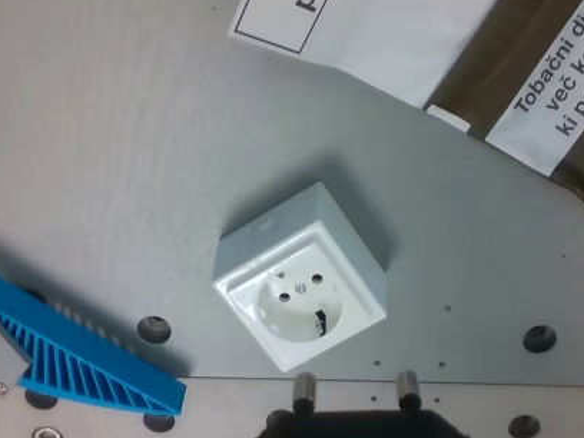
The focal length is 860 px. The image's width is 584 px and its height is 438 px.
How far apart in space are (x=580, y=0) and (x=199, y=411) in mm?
292

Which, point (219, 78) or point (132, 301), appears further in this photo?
point (132, 301)

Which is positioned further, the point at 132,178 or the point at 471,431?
the point at 471,431

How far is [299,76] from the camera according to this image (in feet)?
1.340

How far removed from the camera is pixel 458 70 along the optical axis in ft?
1.309

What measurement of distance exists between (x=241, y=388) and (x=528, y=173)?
0.195 m

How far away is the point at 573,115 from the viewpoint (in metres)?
0.393

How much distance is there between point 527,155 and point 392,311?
110 mm

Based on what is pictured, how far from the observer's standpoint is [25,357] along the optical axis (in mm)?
440

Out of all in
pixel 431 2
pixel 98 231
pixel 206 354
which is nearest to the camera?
pixel 431 2

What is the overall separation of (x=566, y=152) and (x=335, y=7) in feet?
0.411

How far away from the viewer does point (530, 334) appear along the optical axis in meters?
0.463

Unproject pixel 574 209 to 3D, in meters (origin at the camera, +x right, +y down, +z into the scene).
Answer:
(0.141, -0.005, 0.432)

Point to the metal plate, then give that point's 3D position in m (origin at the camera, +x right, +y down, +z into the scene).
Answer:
[93, 129], at (-0.093, -0.042, 0.424)

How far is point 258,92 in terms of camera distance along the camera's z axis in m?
0.412

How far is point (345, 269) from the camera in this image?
0.398 metres

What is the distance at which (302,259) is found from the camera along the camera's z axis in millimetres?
394

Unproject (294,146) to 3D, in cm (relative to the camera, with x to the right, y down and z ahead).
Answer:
(0.1, -3.5, 42.3)
